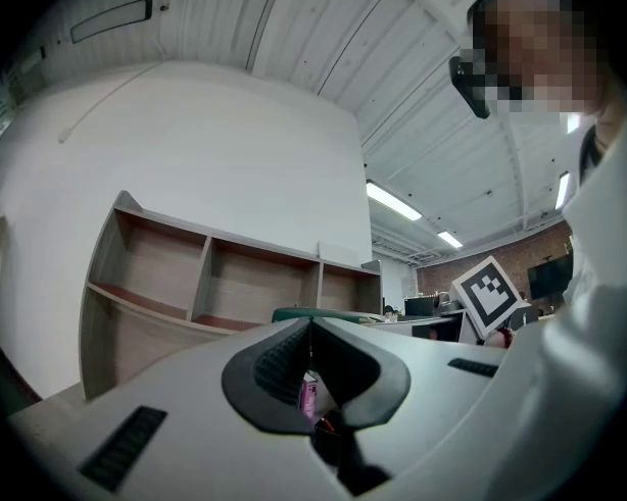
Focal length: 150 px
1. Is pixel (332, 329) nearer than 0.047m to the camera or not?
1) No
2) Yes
1
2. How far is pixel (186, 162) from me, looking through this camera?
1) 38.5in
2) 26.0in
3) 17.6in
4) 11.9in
3
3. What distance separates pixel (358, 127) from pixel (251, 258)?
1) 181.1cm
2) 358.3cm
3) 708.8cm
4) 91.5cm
1
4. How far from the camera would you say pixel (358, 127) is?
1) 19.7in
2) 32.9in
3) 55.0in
3
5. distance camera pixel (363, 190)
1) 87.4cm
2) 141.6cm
1
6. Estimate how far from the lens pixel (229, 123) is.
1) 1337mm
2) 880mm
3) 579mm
3
